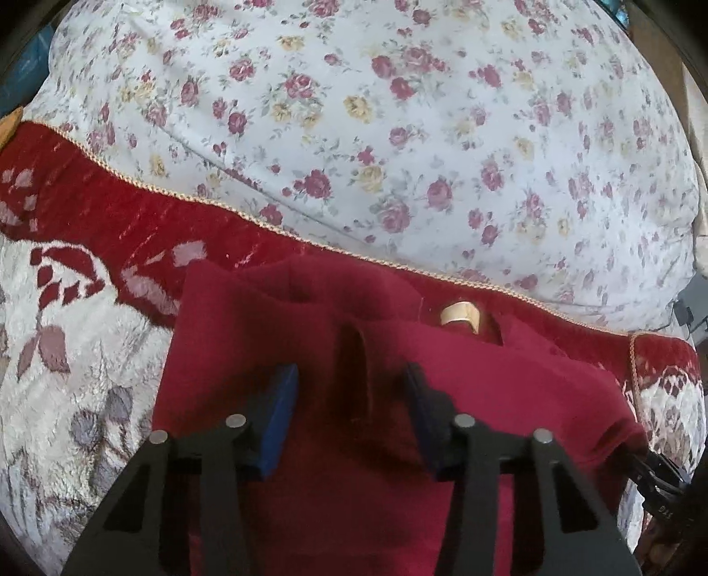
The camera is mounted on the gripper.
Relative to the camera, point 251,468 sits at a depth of 6 centimeters.
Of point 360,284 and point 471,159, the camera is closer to point 360,284.
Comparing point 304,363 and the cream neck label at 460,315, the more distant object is the cream neck label at 460,315.
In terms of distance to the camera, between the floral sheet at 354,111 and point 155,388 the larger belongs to the floral sheet at 354,111.
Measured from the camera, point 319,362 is 12 centimeters away.
